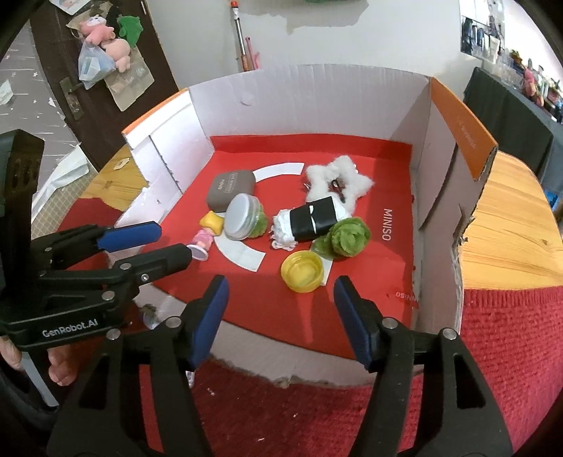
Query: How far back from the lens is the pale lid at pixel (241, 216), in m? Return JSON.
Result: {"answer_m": 0.174}
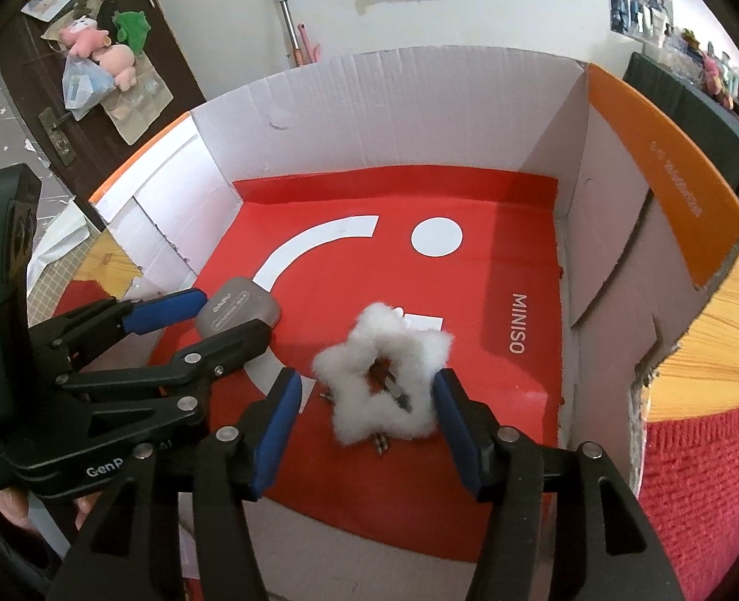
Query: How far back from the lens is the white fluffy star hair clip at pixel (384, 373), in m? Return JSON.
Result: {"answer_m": 0.132}
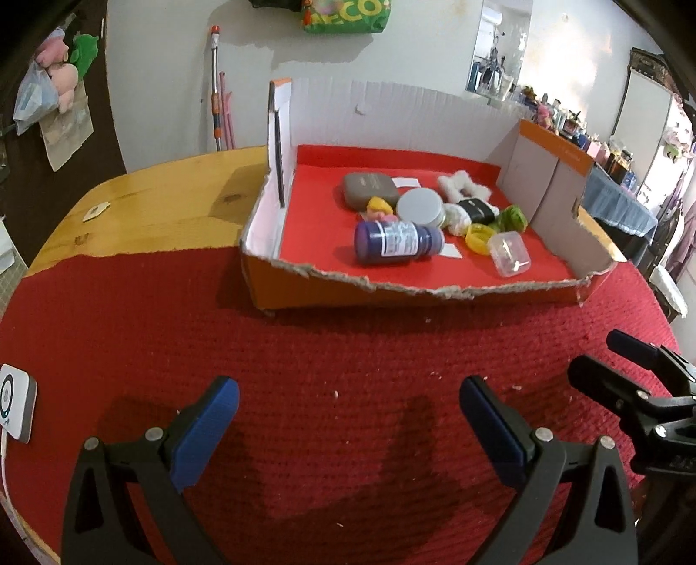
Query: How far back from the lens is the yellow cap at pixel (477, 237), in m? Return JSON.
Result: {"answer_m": 0.203}
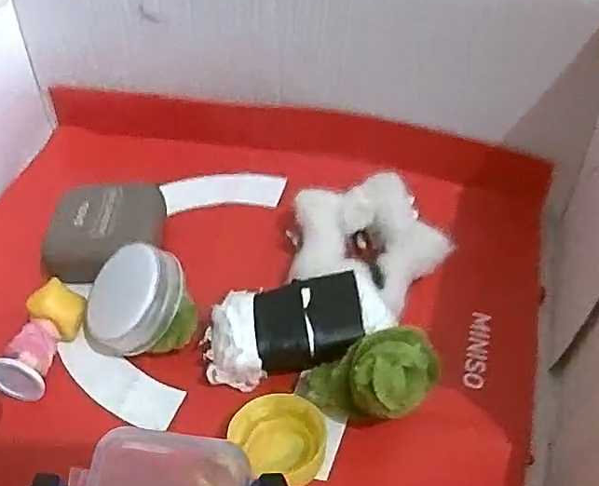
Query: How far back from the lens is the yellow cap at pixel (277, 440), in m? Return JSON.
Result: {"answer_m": 0.169}
